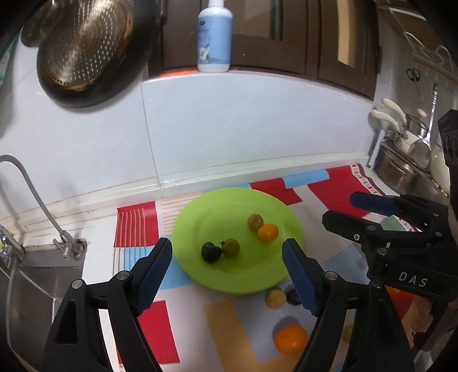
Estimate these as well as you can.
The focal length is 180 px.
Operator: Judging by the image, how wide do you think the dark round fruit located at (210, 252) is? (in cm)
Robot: 3 cm
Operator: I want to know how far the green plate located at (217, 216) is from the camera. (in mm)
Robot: 321 mm
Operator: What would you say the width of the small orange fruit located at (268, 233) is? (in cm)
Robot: 3 cm
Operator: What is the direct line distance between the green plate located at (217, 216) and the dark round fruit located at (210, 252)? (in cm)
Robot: 9 cm
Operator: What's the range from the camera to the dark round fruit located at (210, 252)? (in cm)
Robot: 24 cm
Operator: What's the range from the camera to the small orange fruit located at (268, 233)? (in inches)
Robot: 10 in
